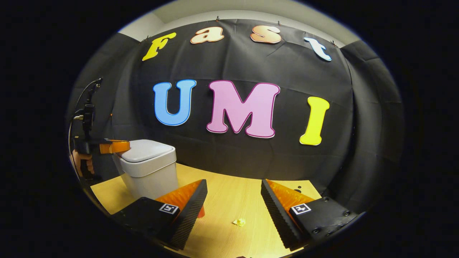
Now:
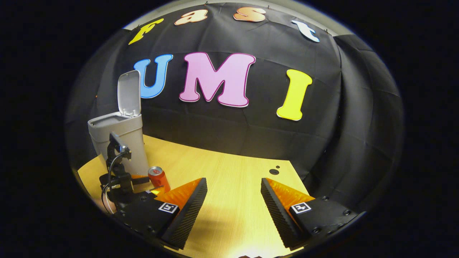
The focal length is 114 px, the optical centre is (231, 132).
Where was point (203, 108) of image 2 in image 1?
[231, 139]
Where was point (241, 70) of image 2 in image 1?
[267, 102]
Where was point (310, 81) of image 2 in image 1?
[328, 106]
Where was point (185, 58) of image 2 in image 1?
[210, 86]
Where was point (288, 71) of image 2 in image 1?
[309, 98]
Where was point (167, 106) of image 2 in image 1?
[193, 136]
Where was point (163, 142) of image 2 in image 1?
[188, 168]
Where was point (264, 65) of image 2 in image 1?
[287, 94]
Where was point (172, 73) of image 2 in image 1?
[197, 101]
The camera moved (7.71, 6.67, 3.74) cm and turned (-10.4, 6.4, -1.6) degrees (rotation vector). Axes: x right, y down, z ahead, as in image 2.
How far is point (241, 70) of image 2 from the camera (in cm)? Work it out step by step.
Same point in image 1: (267, 102)
Lens distortion: too large to triangulate
Estimated depth ≈ 44.8 cm
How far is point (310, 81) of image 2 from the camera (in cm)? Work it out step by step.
Same point in image 1: (328, 106)
Lens distortion: too large to triangulate
Estimated depth ≈ 43.3 cm
